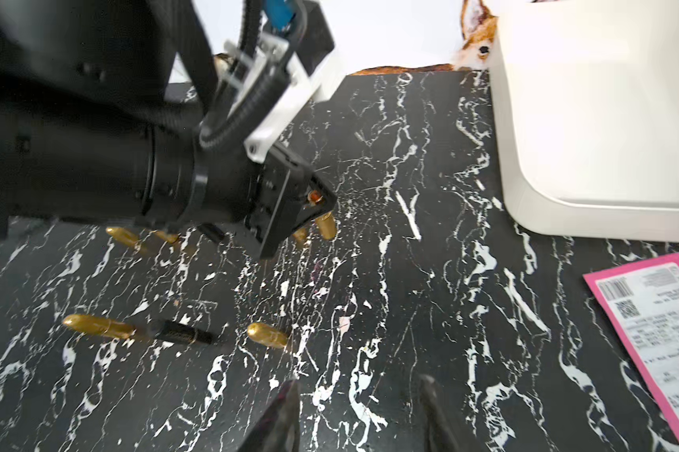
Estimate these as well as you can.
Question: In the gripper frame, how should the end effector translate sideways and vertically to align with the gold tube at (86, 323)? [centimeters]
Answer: Left by 31.3 centimeters, down by 12.6 centimeters

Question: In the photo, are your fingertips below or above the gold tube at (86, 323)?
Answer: Below

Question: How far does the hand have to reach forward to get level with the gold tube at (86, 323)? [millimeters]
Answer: About 164 millimeters

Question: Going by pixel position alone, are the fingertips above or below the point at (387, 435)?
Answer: Above

